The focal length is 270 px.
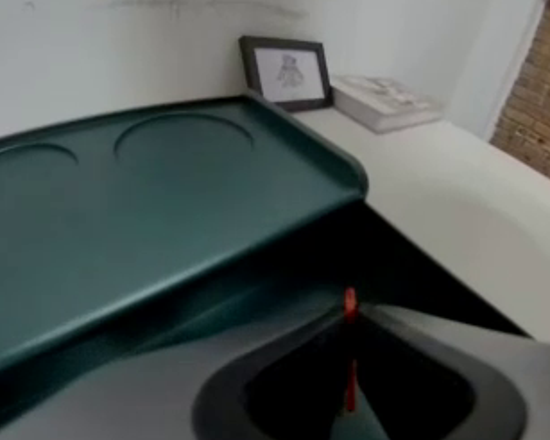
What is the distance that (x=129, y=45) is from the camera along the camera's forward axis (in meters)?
0.259

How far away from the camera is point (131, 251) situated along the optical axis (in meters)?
0.110

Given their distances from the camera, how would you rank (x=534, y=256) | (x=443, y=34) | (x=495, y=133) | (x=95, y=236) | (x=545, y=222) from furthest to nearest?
(x=495, y=133)
(x=443, y=34)
(x=545, y=222)
(x=534, y=256)
(x=95, y=236)

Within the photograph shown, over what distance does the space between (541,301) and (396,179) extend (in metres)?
0.207

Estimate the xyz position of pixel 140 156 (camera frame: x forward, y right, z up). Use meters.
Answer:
(0.149, -0.077, 0.034)

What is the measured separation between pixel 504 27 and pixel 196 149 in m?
1.256

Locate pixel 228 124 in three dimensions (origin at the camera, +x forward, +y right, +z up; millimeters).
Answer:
(185, -34, 66)

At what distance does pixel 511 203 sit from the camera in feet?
0.936

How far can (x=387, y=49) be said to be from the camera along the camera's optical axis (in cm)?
49.2

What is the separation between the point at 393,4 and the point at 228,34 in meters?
0.374

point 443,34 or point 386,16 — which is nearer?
point 386,16

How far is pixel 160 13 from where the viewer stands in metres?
0.251

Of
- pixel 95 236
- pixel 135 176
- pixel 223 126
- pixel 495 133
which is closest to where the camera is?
pixel 95 236

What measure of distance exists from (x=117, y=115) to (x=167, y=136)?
0.043m

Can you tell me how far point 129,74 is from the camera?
0.281m

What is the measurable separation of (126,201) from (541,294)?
0.337m

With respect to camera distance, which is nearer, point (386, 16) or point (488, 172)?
point (488, 172)

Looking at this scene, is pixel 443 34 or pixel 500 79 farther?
pixel 500 79

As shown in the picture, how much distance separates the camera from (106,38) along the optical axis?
0.240 meters

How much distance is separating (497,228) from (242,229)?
29.4cm

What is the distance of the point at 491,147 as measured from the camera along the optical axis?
42.5 centimetres

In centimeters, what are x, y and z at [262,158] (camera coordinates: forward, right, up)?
(16.1, -0.8, 3.7)

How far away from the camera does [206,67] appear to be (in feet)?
1.074
